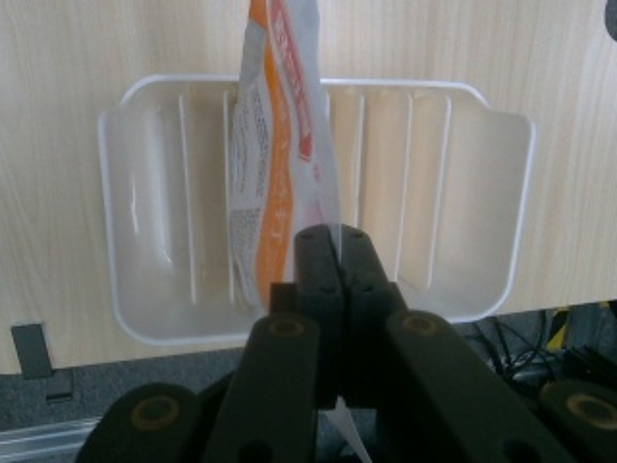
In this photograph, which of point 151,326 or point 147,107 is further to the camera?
point 147,107

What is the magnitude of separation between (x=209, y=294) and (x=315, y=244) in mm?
226

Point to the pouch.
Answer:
(288, 166)

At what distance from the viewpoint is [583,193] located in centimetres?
37.5

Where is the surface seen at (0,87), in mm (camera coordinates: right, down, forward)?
(-195, -91, 254)

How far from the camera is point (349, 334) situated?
0.271 ft

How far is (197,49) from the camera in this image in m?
0.273

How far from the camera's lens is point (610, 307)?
46.26 inches

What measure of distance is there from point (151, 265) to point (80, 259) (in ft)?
0.170

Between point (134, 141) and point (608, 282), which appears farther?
point (608, 282)

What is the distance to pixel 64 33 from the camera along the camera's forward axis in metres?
0.254

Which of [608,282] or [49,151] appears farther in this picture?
[608,282]

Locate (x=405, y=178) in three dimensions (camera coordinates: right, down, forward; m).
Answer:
(0.074, -0.041, 0.325)

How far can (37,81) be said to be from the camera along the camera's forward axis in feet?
0.846

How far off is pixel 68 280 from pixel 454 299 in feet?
0.915

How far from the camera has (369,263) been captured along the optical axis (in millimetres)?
95

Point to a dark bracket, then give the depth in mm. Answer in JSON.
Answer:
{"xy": [31, 348], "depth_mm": 306}

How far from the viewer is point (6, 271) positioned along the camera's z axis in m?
0.287

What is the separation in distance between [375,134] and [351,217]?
65 mm
